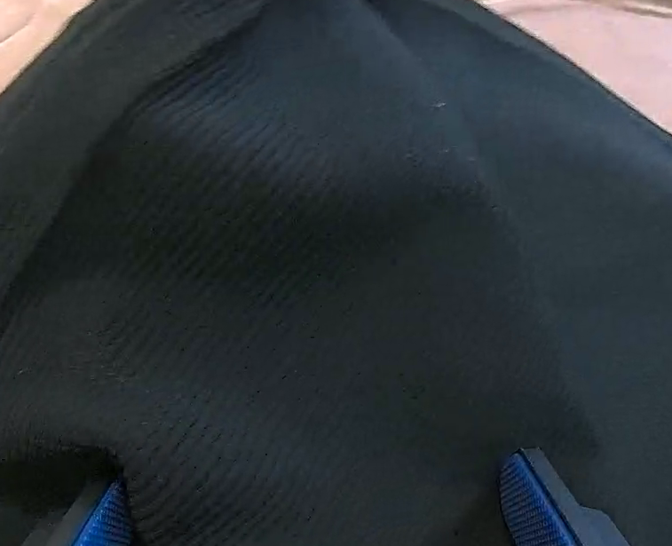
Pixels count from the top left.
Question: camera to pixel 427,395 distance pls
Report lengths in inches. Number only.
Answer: 5

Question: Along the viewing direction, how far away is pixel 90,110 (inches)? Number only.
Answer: 5

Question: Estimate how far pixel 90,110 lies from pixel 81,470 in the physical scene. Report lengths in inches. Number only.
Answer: 3

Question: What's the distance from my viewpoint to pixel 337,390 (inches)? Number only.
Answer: 5

